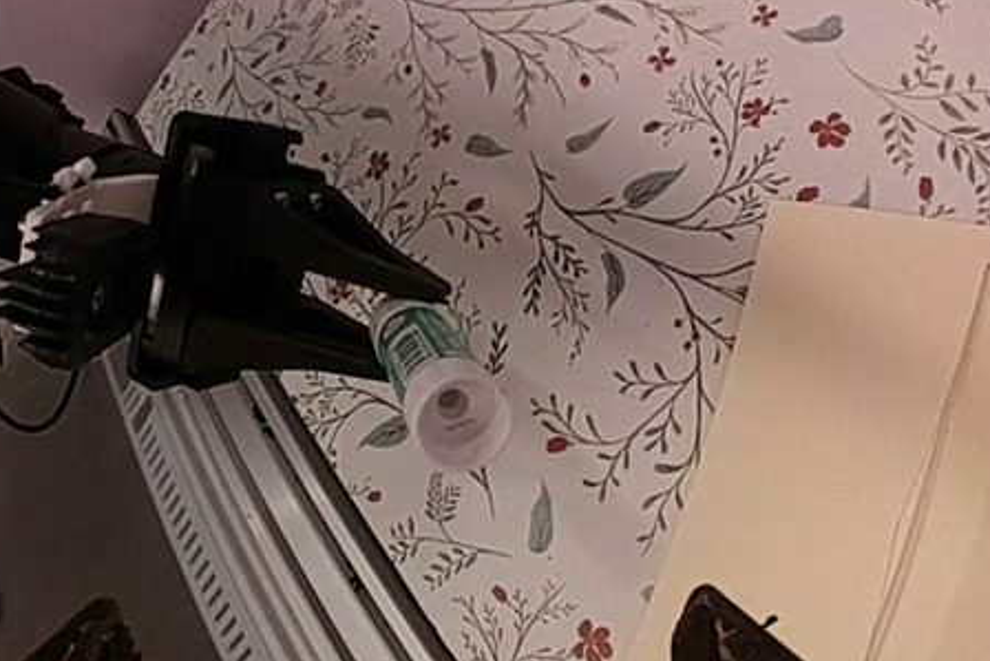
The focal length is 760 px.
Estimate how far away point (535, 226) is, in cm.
35.4
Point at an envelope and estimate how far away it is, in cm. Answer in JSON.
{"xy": [891, 498], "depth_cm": 21.2}
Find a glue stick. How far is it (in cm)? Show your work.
Position in the image: (456, 405)
Edges: (401, 404), (473, 357)
Span in the image = sqrt((473 - 401)^2 + (404 - 357)^2) = 86 px
True span: about 2.0 cm
Distance = focal length * true span / span in the image = 760 * 2.0 / 86 = 17.7 cm
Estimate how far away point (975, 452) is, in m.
0.197
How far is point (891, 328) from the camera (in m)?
0.231
